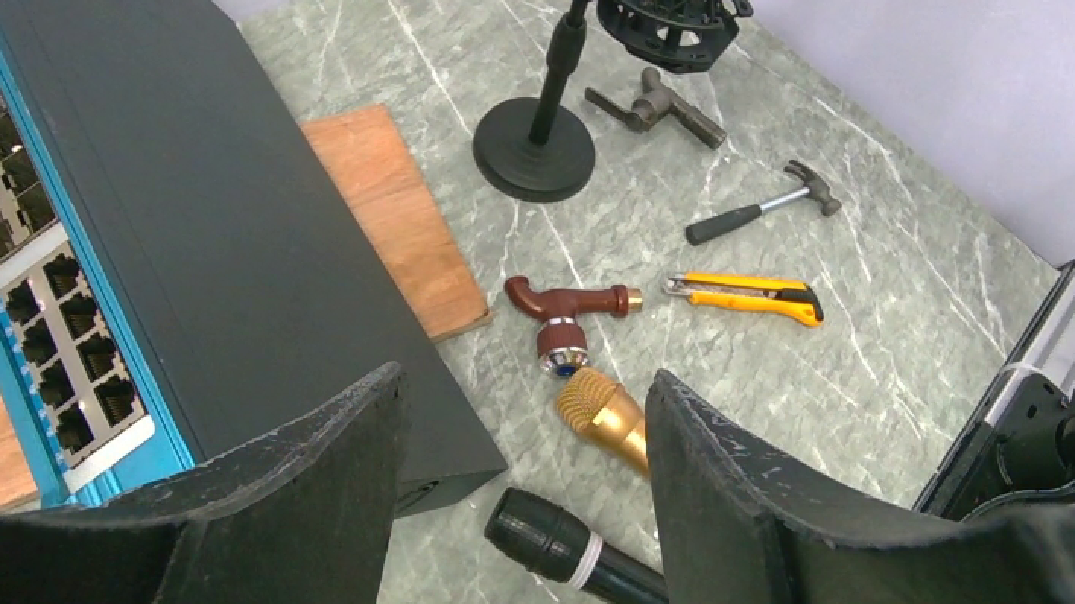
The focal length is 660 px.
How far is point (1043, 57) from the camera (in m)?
0.61
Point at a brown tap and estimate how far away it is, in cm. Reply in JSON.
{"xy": [558, 305], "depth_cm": 50.8}
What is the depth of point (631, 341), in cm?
53.1
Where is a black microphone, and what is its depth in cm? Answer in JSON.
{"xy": [535, 533], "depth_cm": 40.9}
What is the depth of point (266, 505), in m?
0.07
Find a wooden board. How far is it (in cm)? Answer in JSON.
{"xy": [356, 142], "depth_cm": 54.5}
